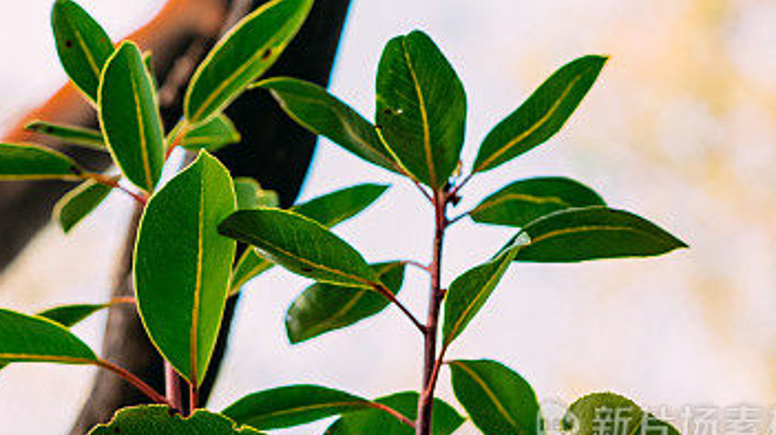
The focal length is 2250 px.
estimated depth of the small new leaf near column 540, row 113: 26.0 inches
